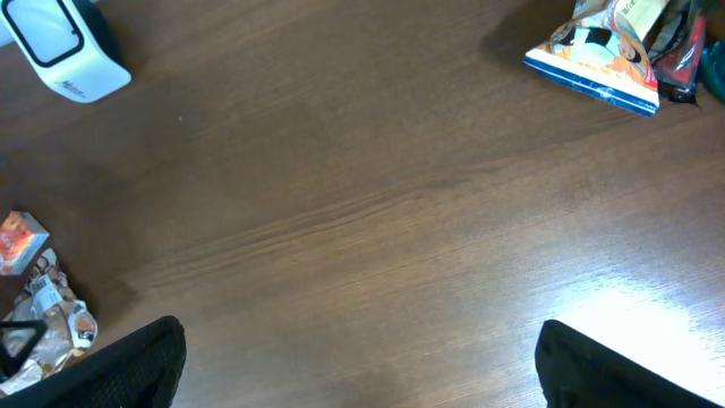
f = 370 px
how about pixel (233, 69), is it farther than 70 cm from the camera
no
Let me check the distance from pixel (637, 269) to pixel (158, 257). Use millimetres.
592
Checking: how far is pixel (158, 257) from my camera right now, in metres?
0.493
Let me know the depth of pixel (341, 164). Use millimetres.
464
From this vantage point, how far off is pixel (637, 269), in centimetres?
41.3
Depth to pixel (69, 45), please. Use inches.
17.6
